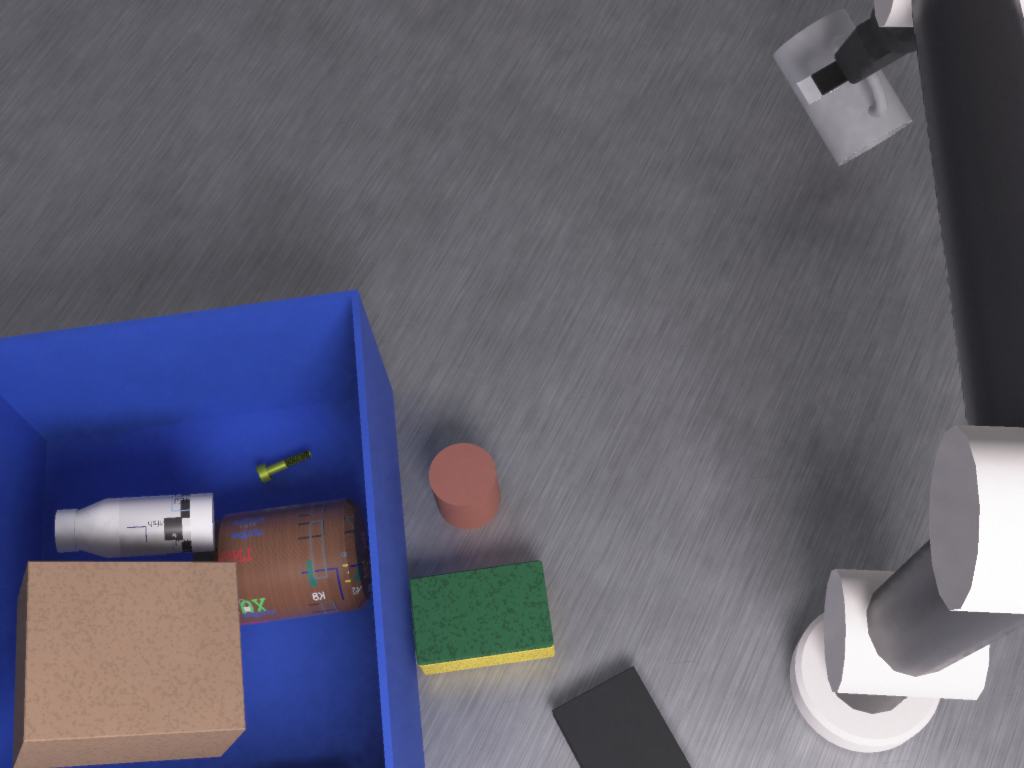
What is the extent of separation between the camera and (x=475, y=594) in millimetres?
922

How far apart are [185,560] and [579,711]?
338mm

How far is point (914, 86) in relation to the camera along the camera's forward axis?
1148mm

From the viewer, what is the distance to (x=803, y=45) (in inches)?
40.43

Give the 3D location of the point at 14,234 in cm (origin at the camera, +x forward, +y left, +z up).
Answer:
(113.7, 46.0, 13.8)

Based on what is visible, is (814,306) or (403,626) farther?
(814,306)

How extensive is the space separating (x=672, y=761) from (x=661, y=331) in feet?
1.18

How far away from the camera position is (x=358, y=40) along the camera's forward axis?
1.21m

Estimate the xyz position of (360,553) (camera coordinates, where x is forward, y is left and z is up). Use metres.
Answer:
(0.921, 0.114, -0.127)

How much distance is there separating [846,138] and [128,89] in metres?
0.68

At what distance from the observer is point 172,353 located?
0.93 m

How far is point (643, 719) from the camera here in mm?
891

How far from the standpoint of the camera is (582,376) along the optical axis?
3.405 feet

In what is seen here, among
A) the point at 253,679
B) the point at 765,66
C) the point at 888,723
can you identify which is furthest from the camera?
the point at 765,66

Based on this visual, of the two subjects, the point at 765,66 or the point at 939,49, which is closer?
the point at 939,49

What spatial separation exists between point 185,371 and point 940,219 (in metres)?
0.58

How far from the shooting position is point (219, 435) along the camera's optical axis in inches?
40.61
